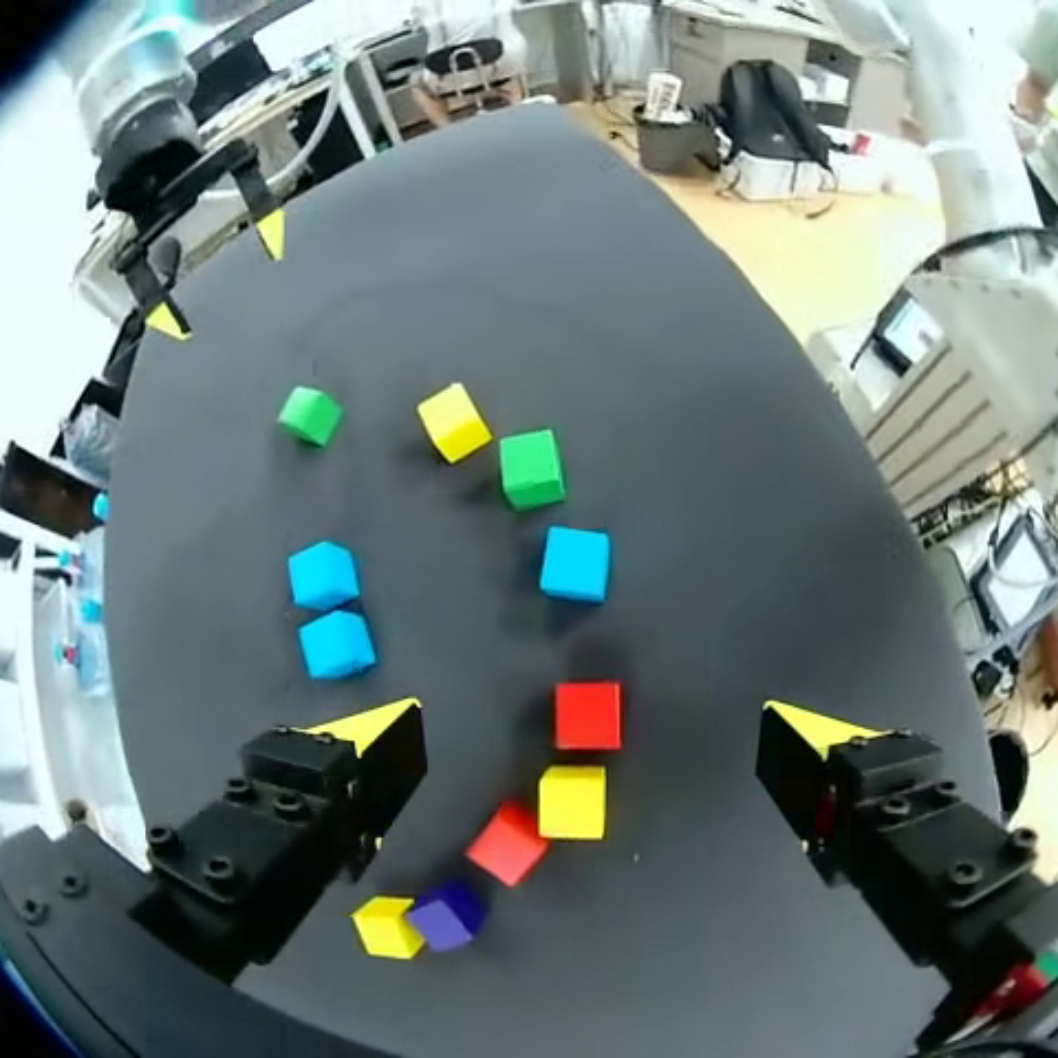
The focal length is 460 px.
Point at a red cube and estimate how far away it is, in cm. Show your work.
Location: (589, 717)
Endpoints: (556, 717), (622, 717)
Apparent size = 622 - 556 = 66 px
True size ≈ 3.1 cm
Distance from the camera = focal length * true size / apparent size = 460 * 3.1 / 66 = 21.6 cm
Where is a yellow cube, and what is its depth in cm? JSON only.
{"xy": [571, 801], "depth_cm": 19.3}
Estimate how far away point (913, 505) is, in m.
0.567
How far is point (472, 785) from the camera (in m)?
0.224
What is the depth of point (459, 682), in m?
0.241
